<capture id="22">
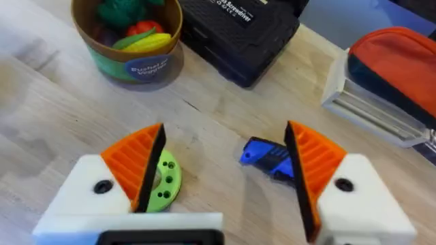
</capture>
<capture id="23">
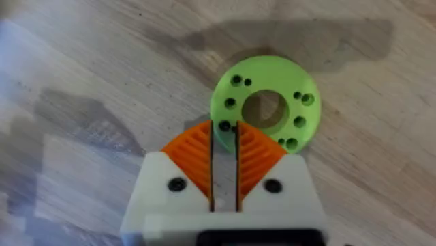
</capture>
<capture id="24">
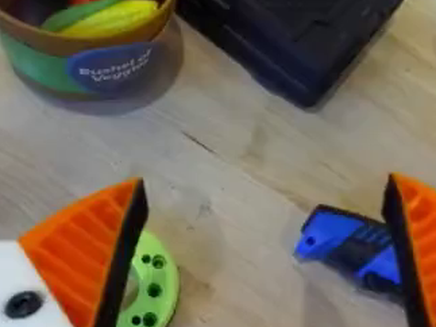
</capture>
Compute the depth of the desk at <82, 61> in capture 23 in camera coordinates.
216 mm
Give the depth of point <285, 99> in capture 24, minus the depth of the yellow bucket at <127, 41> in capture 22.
115 mm
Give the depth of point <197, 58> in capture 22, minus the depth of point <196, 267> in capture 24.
79 mm
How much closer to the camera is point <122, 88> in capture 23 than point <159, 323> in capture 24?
102 mm
